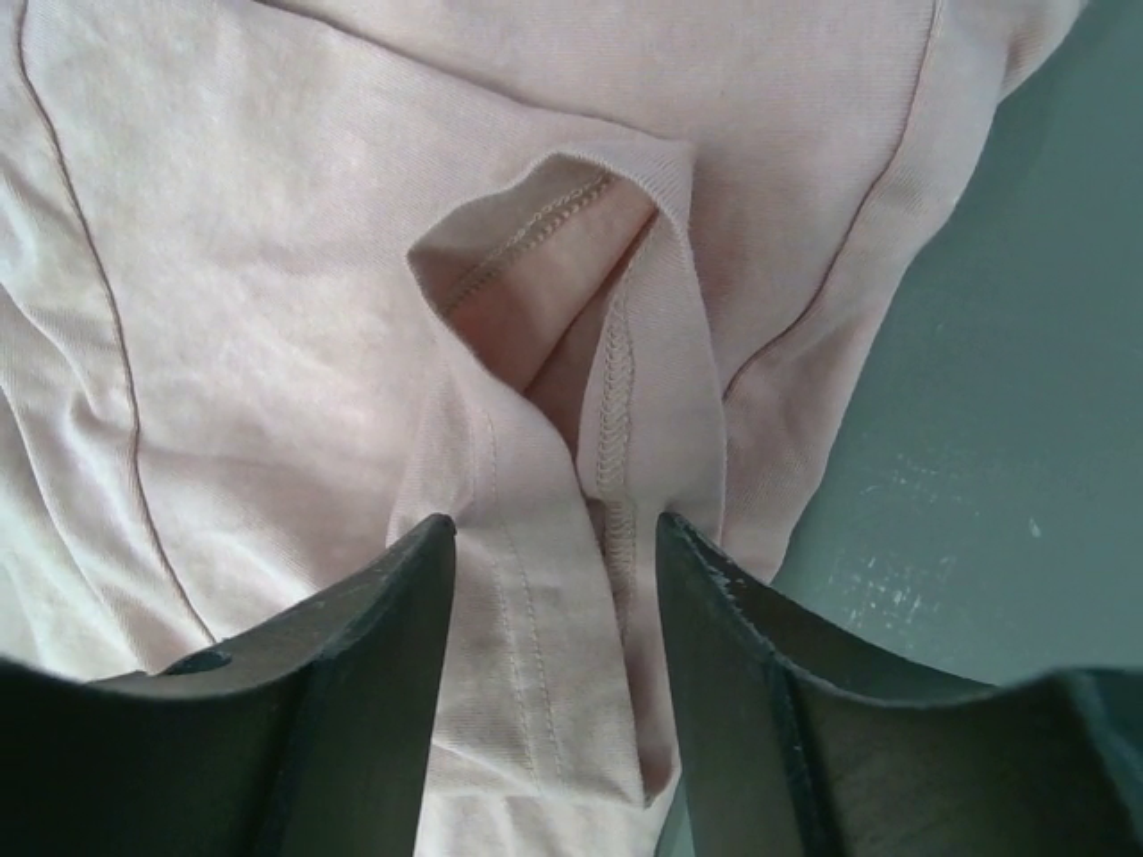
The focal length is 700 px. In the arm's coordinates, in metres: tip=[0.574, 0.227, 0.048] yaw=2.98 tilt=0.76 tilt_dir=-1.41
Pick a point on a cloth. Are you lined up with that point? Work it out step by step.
Cloth: at (542, 272)
Going straight down, the gripper lands at: (553, 529)
Gap right in the image: about -0.002 m
Gap up in the image: about 0.053 m
Image right, in the arm's axes = (cos(yaw), sin(yaw)) = (cos(2.98), sin(2.98)) = (-0.987, 0.161)
Image up, in the arm's axes = (-sin(yaw), cos(yaw)) = (-0.161, -0.987)
Move = gap right * image right + gap up * image up = -0.002 * (-0.987, 0.161) + 0.053 * (-0.161, -0.987) = (-0.007, -0.053) m
New position = tip + move = (0.574, 0.227) + (-0.007, -0.053) = (0.567, 0.174) m
Length of the move = sqrt((-0.007)^2 + (-0.053)^2) = 0.053 m
Lined up (within 0.02 m)? 0.053 >= 0.02, so no
